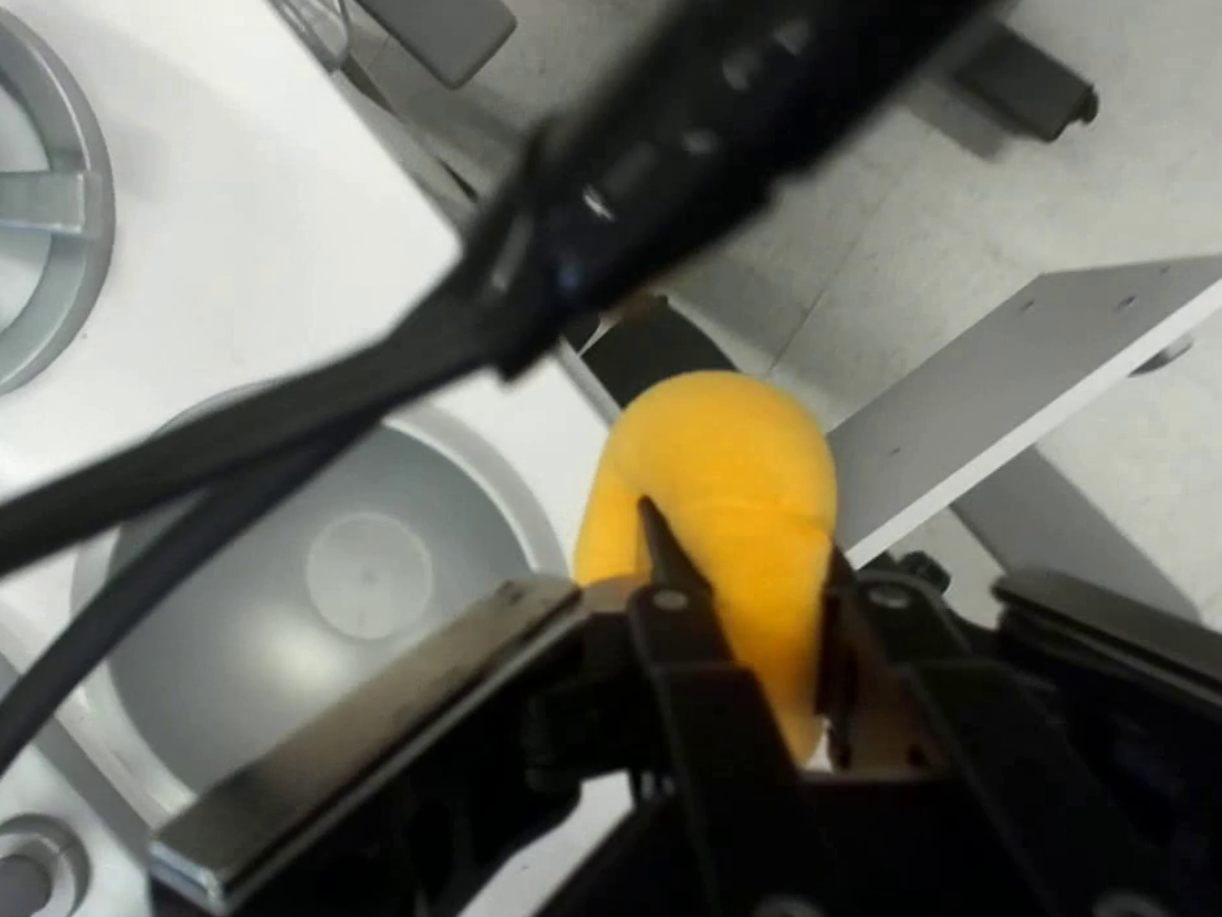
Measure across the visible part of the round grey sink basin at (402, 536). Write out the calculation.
Real span ≈ 15.7 cm
Opposite edges: (119, 715), (512, 473)
Span in the image = √((512 - 119)² + (715 - 473)²) = 462 px
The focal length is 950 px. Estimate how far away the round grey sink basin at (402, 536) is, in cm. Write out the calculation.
Depth = focal length · real span / span in the image = 950 · 15.7 / 462 = 32.3 cm
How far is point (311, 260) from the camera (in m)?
0.29
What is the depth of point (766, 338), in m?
1.18
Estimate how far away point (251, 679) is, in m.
0.33
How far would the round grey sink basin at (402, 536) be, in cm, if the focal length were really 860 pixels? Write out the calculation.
Depth = focal length · real span / span in the image = 860 · 15.7 / 462 = 29.2 cm
